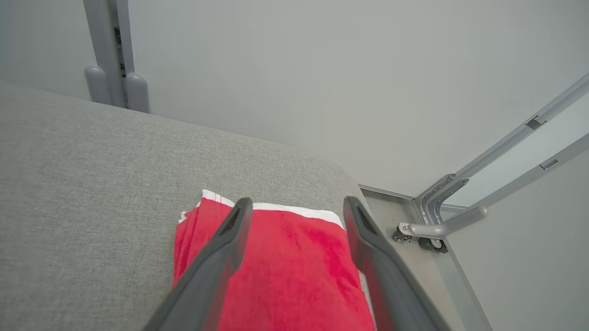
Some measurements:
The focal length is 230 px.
Which is at less depth: the point at 64,139 or the point at 166,51?
Options: the point at 166,51 | the point at 64,139
the point at 64,139

Is the grey padded table at pixel 91,183 nearer than 10cm to the camera or not?
Options: No | Yes
No

Please report the distance between the lens and the point at 341,122.
Options: 39.5cm | 24.9cm | 62.8cm
62.8cm

